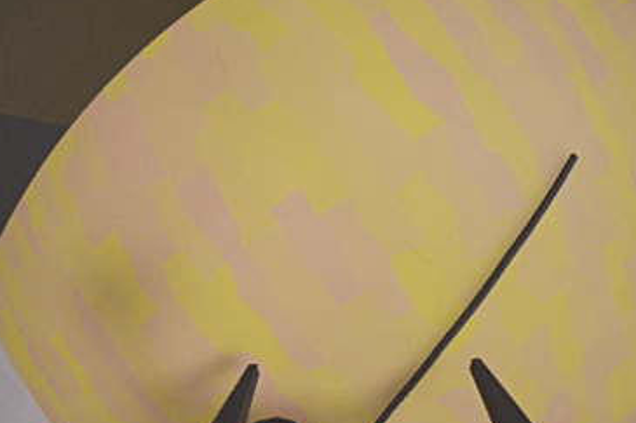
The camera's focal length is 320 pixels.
end effector tip to the spot at pixel (258, 73) distance ... 14.2 cm
end effector tip to the spot at pixel (218, 148) distance ... 12.0 cm
end effector tip to the spot at pixel (138, 148) distance ... 15.5 cm
